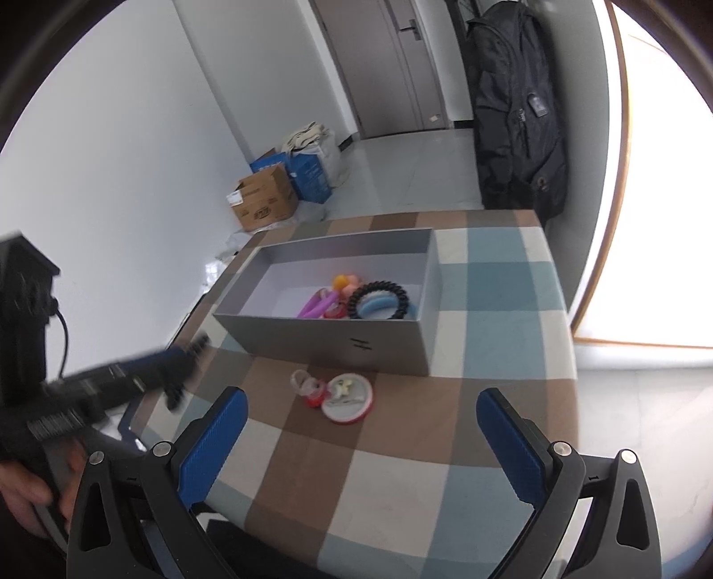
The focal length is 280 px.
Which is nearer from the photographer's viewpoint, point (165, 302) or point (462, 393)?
point (462, 393)

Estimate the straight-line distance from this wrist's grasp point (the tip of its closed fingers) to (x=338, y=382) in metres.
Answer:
0.076

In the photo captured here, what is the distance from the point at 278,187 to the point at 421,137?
59.12 inches

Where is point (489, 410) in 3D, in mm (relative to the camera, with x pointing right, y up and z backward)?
(48, -38, -92)

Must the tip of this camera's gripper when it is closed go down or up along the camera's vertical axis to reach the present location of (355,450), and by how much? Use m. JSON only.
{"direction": "down", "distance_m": 0.059}

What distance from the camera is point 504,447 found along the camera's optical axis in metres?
0.077

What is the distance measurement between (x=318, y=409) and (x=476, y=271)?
18.7 centimetres

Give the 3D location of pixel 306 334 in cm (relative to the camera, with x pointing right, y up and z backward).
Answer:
(-4.0, -1.7, -19.0)

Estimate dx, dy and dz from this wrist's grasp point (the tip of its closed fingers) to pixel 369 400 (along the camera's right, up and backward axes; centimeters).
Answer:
(0.3, -2.8, -6.0)

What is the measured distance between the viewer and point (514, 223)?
0.903ft

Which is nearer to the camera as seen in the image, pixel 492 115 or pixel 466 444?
pixel 466 444

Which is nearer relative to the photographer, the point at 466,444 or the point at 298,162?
the point at 466,444

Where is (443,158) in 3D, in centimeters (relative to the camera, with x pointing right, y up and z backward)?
(50.1, 96.1, -150.0)

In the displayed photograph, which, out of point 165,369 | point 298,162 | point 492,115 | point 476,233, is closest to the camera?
point 165,369

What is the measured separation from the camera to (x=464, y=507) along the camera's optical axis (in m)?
0.123

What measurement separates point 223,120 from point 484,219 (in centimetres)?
137.7

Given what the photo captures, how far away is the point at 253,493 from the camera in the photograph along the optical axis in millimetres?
160

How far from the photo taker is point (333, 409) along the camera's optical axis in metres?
0.192

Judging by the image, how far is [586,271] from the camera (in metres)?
0.319

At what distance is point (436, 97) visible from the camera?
1746 mm

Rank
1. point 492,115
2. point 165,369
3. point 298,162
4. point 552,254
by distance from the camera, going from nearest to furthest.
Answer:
point 165,369
point 492,115
point 552,254
point 298,162

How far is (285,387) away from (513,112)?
47.1cm

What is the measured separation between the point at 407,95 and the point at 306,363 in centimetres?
249.1

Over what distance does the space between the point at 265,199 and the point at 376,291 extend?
1061mm

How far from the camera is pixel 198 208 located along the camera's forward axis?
0.992 metres

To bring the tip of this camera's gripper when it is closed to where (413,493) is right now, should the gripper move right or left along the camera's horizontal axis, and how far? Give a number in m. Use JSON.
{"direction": "right", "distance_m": 0.029}

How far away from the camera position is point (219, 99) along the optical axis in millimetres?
944
